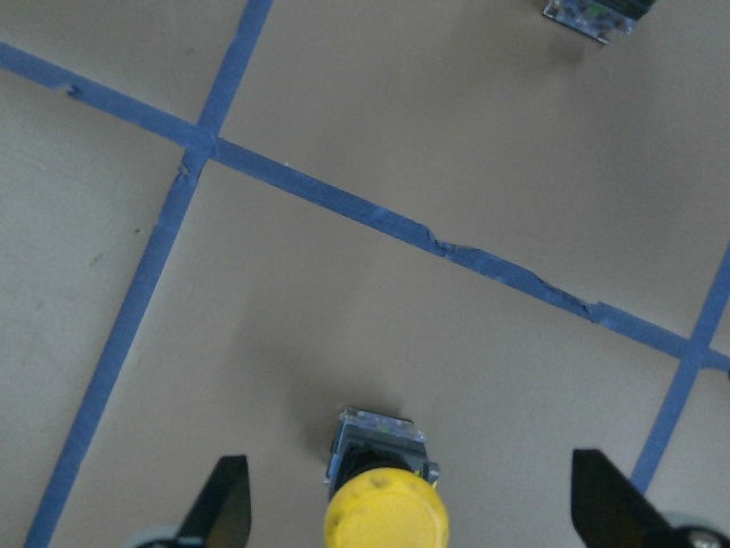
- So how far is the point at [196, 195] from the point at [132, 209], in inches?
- Looks like 1 in.
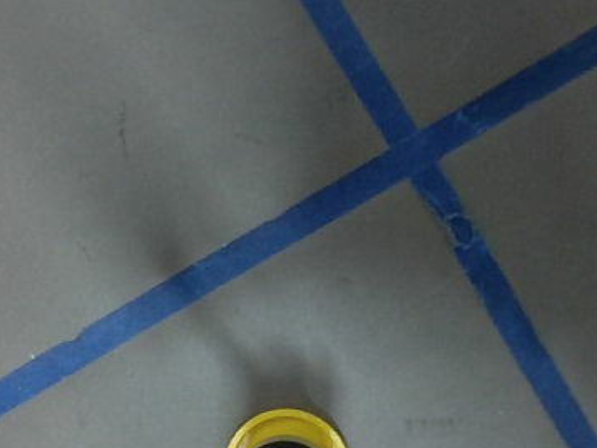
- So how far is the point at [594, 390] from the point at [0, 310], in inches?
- Looks like 7 in.
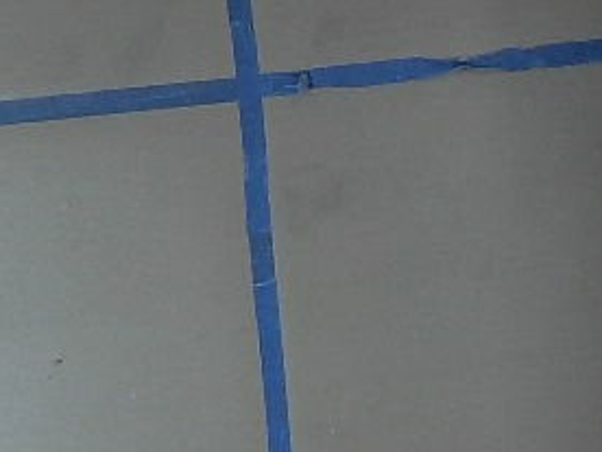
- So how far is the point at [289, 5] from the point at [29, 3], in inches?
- Looks like 4 in.
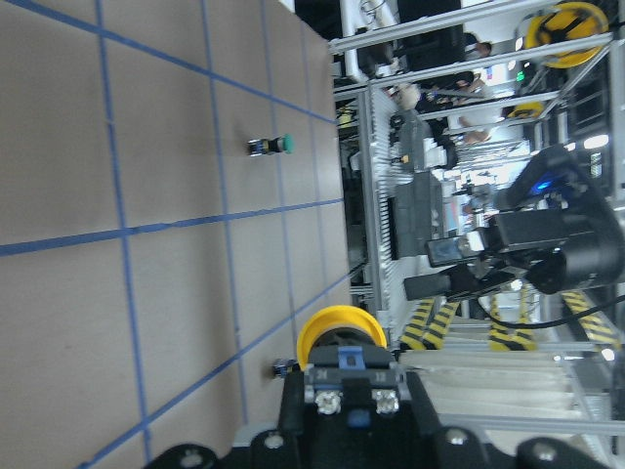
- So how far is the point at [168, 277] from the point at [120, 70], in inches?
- Looks like 11 in.
